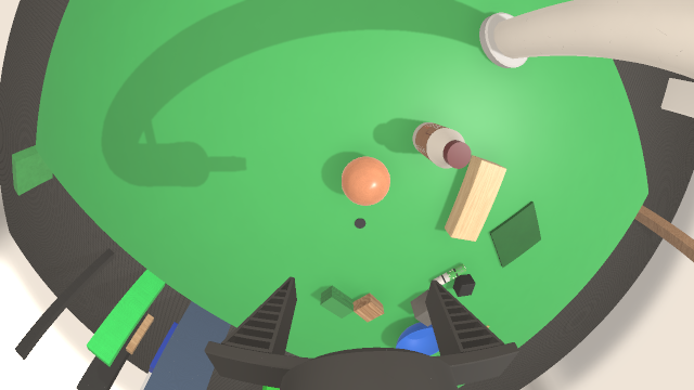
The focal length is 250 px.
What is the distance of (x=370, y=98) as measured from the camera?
0.331 meters

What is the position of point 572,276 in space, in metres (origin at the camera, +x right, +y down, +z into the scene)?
(0.644, 0.234, 0.493)

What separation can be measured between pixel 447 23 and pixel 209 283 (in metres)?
0.637

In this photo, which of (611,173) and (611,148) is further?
(611,173)

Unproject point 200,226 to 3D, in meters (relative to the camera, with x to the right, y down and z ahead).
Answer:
(-0.267, 0.058, 0.404)

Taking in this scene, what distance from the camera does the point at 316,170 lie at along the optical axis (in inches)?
14.56

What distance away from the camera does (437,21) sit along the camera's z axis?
28.6cm

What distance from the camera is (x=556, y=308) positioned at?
1.780 feet

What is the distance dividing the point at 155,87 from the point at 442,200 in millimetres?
516

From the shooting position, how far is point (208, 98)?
12.67 inches

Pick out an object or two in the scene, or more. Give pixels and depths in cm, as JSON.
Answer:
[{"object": "battery", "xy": [451, 274], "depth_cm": 43.4}, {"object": "ball", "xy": [365, 181], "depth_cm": 30.9}, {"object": "bottle", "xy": [441, 145], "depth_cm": 26.7}, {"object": "cube", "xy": [421, 309], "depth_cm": 44.0}, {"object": "block", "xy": [475, 198], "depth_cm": 35.6}, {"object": "coin", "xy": [360, 223], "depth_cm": 40.2}]

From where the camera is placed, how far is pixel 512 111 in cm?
33.5

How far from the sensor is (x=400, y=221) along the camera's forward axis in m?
0.405

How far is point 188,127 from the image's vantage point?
33.7 cm

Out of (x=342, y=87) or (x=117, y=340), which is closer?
(x=342, y=87)

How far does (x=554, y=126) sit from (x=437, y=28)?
279 mm

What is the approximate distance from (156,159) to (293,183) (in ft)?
0.847

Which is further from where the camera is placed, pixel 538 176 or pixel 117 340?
pixel 117 340
